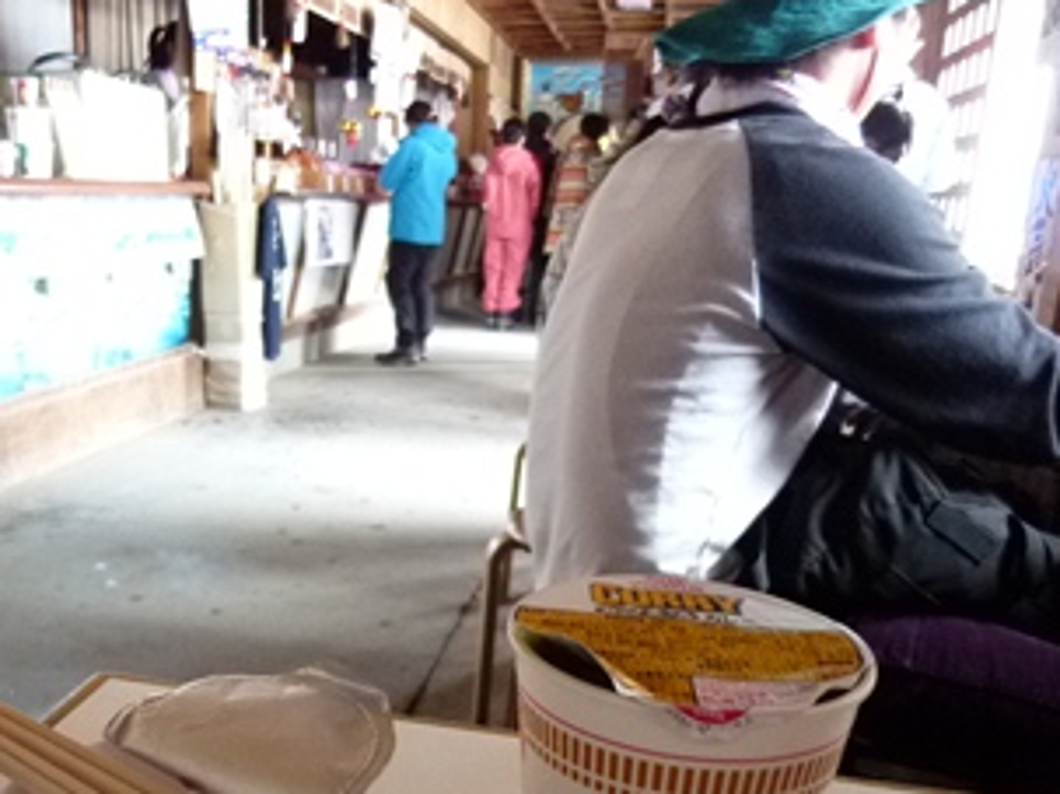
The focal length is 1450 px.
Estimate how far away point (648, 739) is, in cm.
36.2
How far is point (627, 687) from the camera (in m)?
0.36
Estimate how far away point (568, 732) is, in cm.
37.7
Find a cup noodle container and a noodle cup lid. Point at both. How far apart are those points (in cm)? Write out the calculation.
Cup noodle container: pixel (673, 788), depth ≈ 36.3 cm
Noodle cup lid: pixel (694, 645), depth ≈ 38.9 cm
Gap across the image ≈ 3.6 cm
Depth gap = 38.9 − 36.3 = 2.6 cm
Total distance = √(gap across the image² + depth gap²) = √(3.6² + 2.6²) = 4.4 cm
